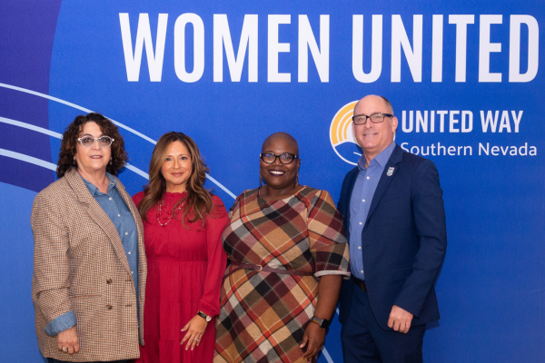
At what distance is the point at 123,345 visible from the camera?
2.09 metres

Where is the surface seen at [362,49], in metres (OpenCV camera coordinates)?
(0.65, -0.95, 2.92)

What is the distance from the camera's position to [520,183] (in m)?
2.94

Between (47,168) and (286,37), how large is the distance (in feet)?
6.54

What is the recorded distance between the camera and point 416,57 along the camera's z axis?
2.91m

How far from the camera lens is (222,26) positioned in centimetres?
294

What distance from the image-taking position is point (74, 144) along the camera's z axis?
7.22ft

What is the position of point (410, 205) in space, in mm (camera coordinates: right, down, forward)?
(752, 131, 2221)

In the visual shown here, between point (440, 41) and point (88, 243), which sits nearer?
point (88, 243)

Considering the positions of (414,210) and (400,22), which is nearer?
(414,210)

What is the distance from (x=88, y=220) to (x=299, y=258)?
1.12 metres

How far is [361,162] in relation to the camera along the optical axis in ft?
8.18

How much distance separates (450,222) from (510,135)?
29.9 inches

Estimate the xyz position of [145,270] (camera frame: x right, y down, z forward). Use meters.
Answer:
(-0.70, 0.49, 2.24)

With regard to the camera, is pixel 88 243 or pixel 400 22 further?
pixel 400 22

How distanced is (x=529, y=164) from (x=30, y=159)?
3.63 meters

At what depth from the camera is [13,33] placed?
2971 mm

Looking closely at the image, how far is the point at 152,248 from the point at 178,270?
0.20m

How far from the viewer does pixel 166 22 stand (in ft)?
9.62

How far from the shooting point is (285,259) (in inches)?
88.7

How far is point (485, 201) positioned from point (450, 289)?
69 cm
